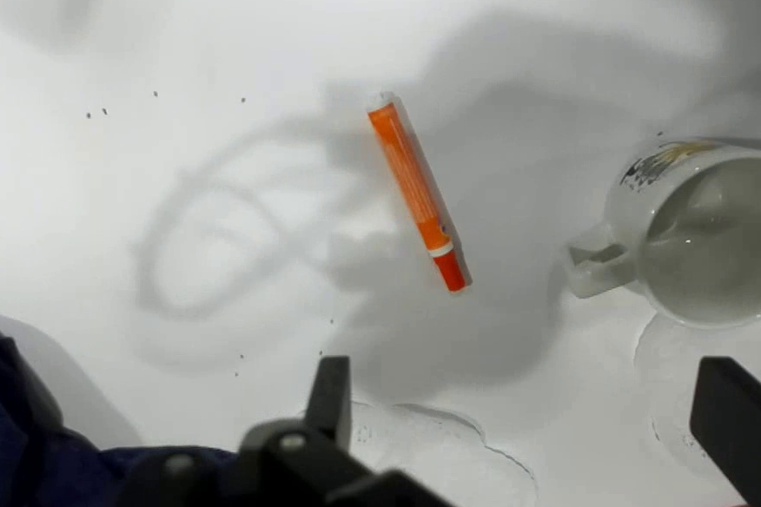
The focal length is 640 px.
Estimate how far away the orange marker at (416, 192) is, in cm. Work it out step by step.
Real span ≈ 13.3 cm
Edges: (377, 97), (457, 290)
Apparent span = √((457 - 377)² + (290 - 97)²) = 209 px
Depth = focal length · real span / apparent span = 640 · 13.3 / 209 = 40.7 cm
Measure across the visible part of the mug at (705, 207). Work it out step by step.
Real span ≈ 9.5 cm
Edges: (676, 319), (722, 143)
Apparent span = √((722 - 676)² + (319 - 143)²) = 182 px
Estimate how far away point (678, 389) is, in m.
0.479
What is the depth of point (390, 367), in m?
0.464
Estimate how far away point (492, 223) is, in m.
0.417
